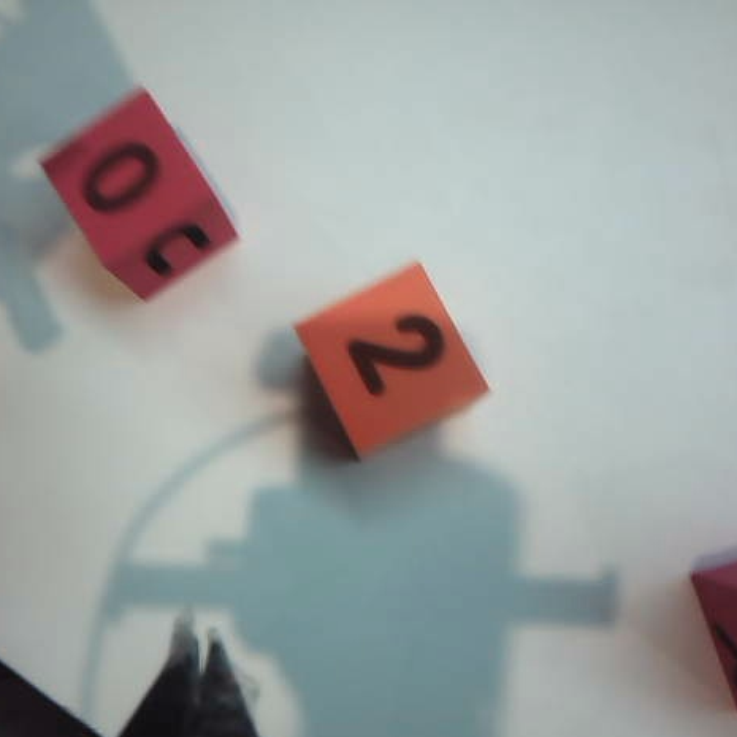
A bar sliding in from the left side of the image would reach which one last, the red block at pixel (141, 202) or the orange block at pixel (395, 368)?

the orange block

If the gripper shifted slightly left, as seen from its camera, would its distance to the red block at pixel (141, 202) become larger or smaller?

smaller

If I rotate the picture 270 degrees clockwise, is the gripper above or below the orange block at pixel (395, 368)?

below

